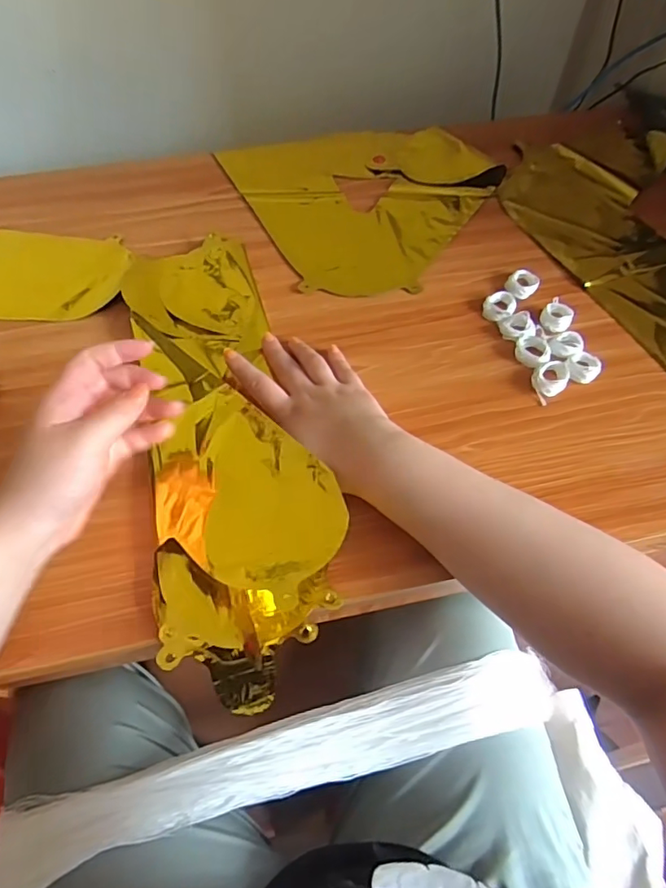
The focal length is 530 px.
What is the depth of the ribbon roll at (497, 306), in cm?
51.0
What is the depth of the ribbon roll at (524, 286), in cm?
52.4
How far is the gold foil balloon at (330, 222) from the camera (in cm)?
59.6
